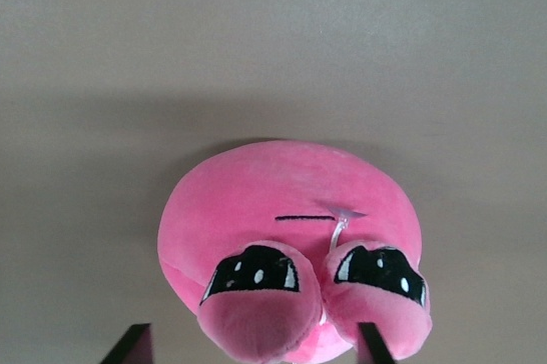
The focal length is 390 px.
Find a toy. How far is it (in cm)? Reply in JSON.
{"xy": [285, 272], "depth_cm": 18.0}
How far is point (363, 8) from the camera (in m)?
0.297
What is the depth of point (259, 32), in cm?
30.2
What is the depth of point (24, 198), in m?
0.345
